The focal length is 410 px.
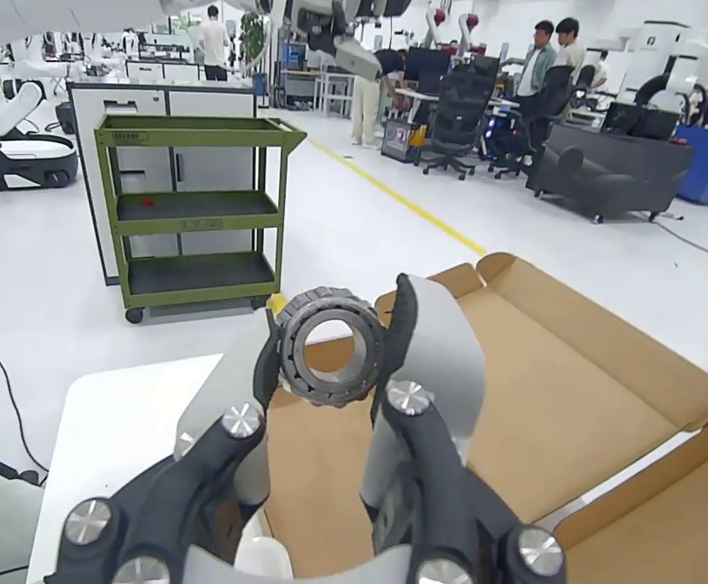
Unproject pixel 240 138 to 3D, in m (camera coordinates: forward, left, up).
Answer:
(1.330, 0.380, 0.511)

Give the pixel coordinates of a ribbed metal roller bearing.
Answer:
(331,355)

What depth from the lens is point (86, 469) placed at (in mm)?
428

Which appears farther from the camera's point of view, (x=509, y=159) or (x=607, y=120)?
(x=509, y=159)

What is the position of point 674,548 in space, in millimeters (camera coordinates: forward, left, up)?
(301, -246, -196)

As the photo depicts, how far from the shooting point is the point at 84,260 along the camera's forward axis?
190.5 centimetres

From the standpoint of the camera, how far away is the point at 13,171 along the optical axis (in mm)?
2469

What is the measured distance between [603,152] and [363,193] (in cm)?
168.6

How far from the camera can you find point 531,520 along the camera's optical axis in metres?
0.366

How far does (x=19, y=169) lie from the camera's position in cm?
248.0

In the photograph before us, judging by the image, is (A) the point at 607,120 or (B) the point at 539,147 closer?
(A) the point at 607,120

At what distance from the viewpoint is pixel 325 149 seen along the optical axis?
13.762ft

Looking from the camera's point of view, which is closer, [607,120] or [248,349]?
[248,349]

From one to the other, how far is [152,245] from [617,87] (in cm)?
376.5

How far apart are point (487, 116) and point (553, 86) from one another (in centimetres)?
68.1

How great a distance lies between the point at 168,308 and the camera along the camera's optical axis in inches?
65.53

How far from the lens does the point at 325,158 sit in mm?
3929

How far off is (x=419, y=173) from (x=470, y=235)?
1.391 m
